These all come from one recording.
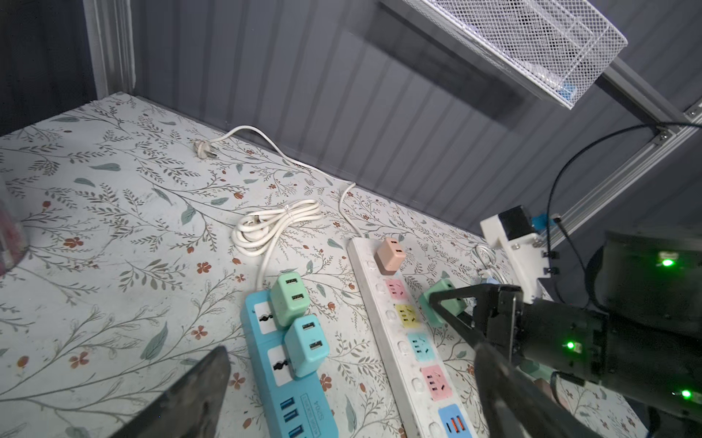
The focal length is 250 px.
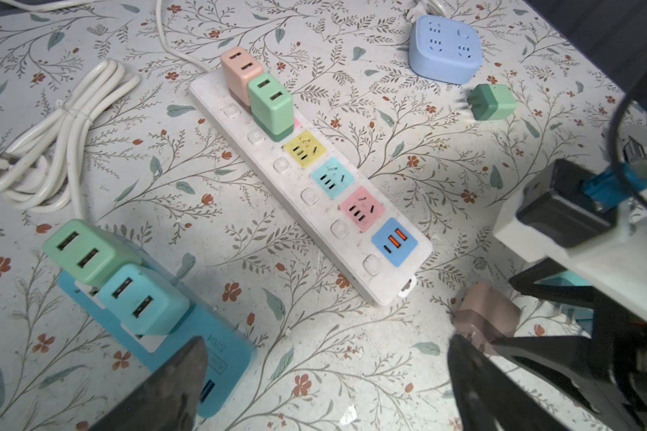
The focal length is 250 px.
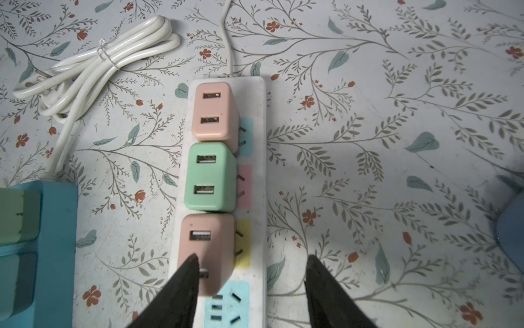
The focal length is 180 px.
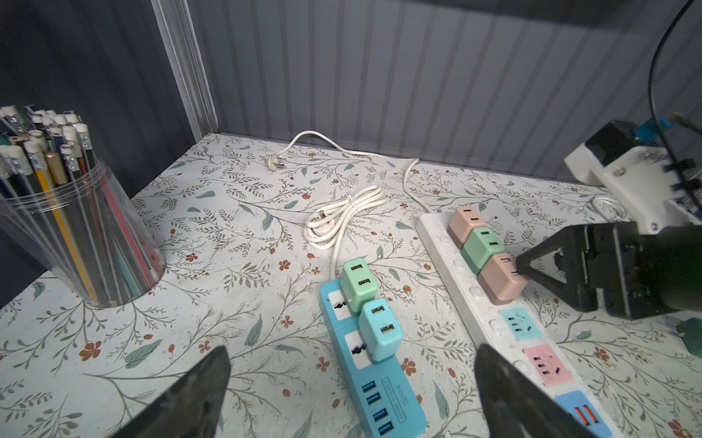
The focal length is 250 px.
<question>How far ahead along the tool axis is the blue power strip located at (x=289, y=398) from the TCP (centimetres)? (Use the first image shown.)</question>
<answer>7.4 cm</answer>
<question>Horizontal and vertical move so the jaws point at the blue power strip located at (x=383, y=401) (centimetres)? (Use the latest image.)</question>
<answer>Right by 3.0 cm; down by 14.7 cm</answer>
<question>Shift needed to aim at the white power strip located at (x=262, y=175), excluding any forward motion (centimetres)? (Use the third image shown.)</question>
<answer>Right by 1.0 cm; up by 0.5 cm</answer>
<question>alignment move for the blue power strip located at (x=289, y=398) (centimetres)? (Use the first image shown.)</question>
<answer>Left by 5.6 cm; down by 15.4 cm</answer>
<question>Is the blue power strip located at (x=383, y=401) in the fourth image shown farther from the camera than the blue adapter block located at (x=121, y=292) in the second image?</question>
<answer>Yes</answer>
